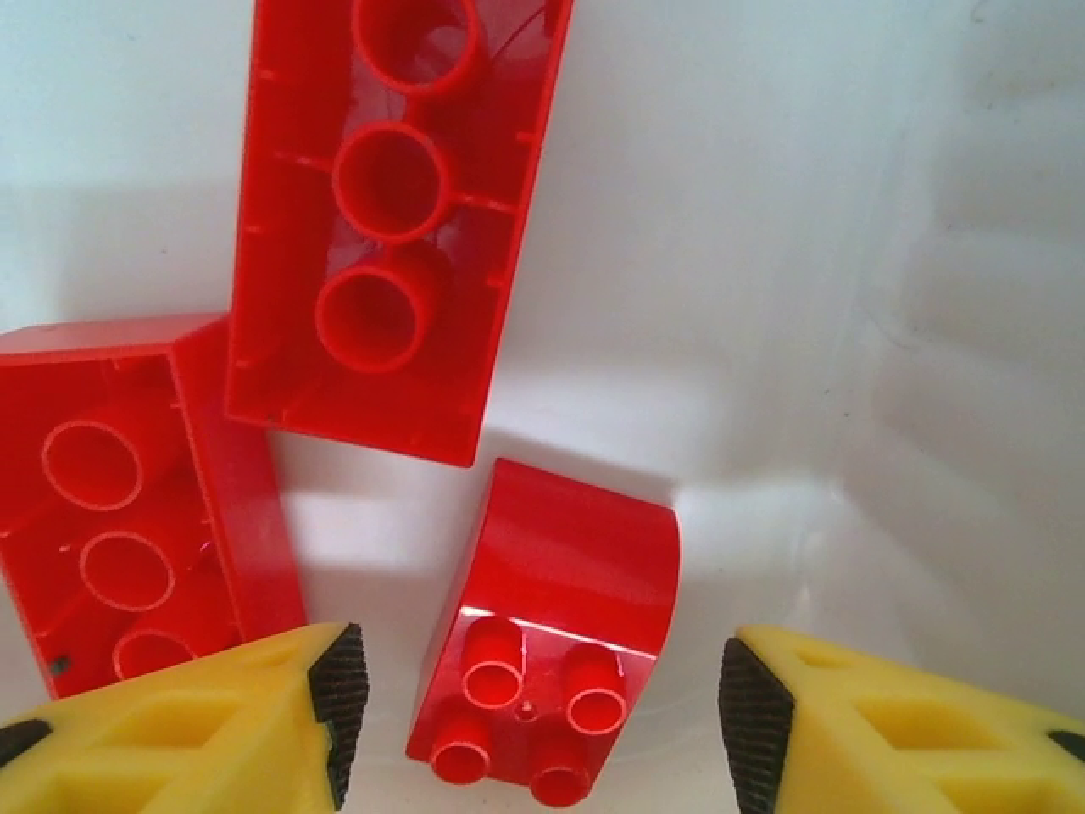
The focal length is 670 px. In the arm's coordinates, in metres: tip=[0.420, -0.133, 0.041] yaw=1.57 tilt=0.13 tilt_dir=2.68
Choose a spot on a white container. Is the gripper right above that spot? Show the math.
White container: at (797, 321)
Where the gripper would land: (541, 644)
Offset right in the image ≈ 0.041 m
Offset up in the image ≈ 0.042 m
Image right, in the arm's axes = (cos(yaw), sin(yaw)) = (cos(1.57), sin(1.57)) = (0.001, 1.000)
Image up, in the arm's axes = (-sin(yaw), cos(yaw)) = (-1.000, 0.001)
Move = offset right × image right + offset up × image up = 0.041 × (0.001, 1.000) + 0.042 × (-1.000, 0.001) = (-0.042, 0.041) m
Target = tip + move = (0.420, -0.133) + (-0.042, 0.041) = (0.378, -0.092) m
Distance to move = √((-0.042)² + 0.041²) = 0.059 m
Lined up (within 0.02 m)? 0.059 ≥ 0.02, so no
